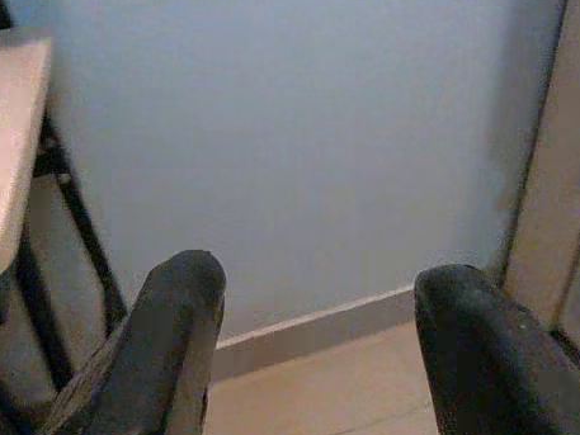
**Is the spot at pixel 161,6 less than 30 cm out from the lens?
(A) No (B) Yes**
A

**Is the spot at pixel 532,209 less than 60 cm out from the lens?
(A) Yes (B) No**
B

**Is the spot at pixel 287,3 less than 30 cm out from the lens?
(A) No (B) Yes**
A

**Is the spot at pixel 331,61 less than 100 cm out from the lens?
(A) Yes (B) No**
A

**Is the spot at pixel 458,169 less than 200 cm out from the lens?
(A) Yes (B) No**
A

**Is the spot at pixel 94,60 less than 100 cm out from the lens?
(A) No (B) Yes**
B

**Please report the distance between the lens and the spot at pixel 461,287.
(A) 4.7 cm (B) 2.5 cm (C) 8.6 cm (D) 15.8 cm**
C

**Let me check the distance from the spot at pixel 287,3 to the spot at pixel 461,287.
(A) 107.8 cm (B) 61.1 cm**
B

